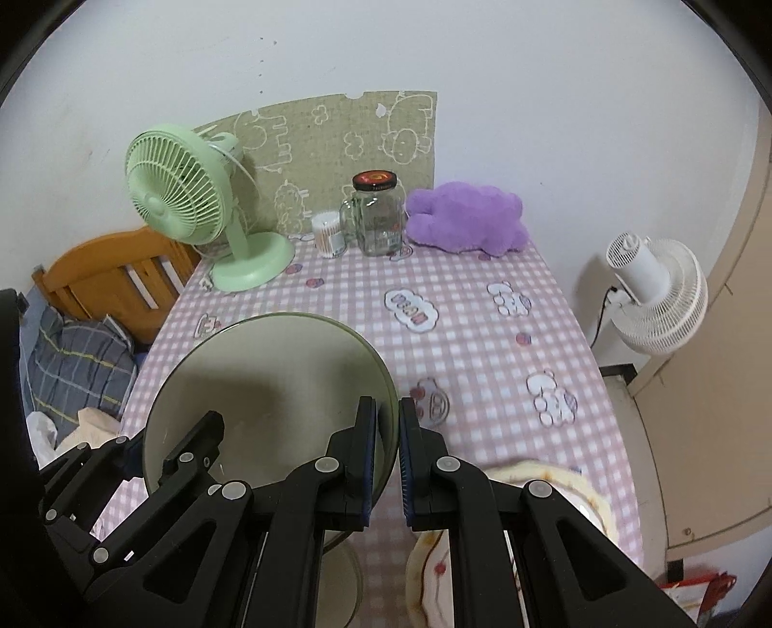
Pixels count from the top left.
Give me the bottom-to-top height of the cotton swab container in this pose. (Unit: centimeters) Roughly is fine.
7
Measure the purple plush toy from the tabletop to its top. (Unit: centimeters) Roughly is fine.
10
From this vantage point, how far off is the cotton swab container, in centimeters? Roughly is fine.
49
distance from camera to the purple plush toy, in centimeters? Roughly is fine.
48
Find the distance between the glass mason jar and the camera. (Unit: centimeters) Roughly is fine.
46
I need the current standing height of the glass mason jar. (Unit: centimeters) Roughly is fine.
14
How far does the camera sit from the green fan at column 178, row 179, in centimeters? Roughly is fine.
27
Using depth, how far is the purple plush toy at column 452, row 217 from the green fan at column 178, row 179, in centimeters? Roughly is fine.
43
